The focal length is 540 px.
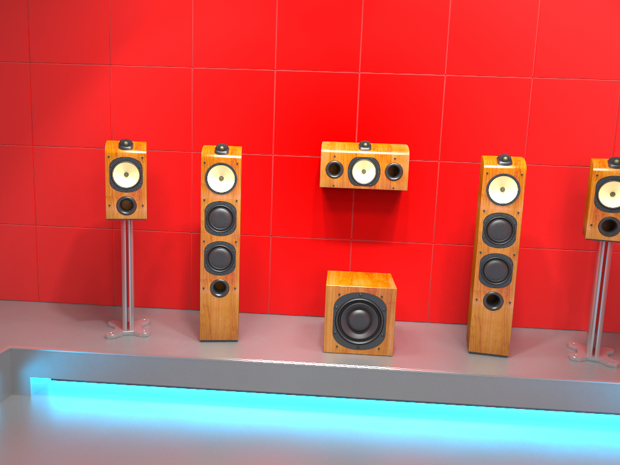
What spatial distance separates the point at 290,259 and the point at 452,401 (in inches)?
50.6

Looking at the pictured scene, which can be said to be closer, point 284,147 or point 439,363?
point 439,363

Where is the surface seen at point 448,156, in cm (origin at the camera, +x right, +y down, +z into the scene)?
(82, -45, 322)

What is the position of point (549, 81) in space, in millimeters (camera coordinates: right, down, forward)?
(1386, -874, 3128)

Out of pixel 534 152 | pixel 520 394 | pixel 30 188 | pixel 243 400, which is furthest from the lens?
pixel 30 188

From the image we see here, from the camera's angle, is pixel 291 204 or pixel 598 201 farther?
pixel 291 204

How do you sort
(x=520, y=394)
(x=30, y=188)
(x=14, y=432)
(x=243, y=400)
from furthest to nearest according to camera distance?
(x=30, y=188) → (x=243, y=400) → (x=520, y=394) → (x=14, y=432)

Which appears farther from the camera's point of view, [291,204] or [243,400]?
[291,204]

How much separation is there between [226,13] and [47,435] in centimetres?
242

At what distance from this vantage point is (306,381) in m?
2.64

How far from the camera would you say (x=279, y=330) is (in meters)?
3.13

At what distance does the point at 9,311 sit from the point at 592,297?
3.35 m

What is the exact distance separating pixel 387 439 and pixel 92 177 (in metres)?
2.32

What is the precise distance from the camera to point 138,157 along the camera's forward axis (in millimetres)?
2797

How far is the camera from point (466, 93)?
316cm

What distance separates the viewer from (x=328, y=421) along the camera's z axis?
102 inches

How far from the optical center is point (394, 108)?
320 centimetres

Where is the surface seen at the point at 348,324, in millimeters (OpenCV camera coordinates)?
(198, 475, 2787)

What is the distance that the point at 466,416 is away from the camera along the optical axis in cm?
270

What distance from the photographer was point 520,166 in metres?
2.69

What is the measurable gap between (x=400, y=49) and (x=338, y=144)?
667mm

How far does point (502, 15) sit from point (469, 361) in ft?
6.39

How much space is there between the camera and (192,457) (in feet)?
7.38
